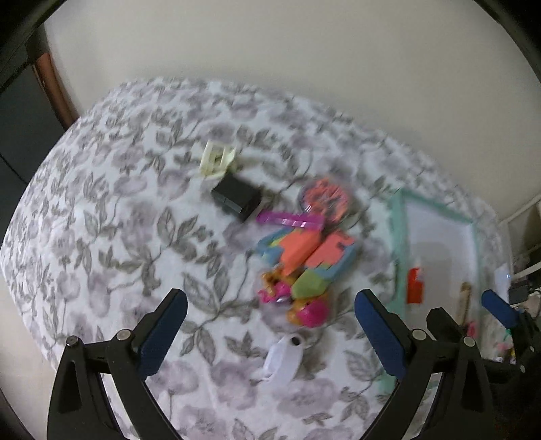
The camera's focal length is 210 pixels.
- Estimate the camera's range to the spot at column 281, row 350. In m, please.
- about 0.171 m
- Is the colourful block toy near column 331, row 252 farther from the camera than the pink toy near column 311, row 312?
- yep
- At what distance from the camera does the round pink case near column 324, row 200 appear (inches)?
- about 9.8 in
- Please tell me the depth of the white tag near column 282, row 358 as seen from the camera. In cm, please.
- about 16.1 cm
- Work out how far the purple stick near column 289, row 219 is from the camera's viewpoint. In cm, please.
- about 23.9 cm
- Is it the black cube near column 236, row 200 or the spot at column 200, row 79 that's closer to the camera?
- the black cube near column 236, row 200
